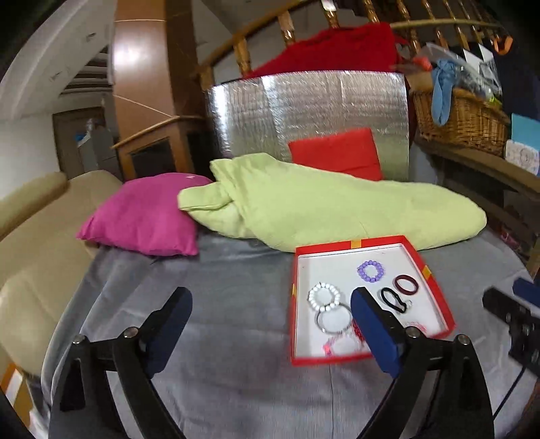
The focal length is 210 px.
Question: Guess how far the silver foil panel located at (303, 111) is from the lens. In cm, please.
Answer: Approximately 85.1cm

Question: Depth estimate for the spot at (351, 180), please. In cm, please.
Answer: Approximately 49.3cm

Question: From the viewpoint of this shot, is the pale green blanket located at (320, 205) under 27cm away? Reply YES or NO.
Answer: NO

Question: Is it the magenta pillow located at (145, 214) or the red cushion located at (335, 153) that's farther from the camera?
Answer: The red cushion

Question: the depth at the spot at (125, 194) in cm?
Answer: Approximately 52.7cm

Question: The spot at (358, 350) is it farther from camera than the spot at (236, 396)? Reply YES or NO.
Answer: YES

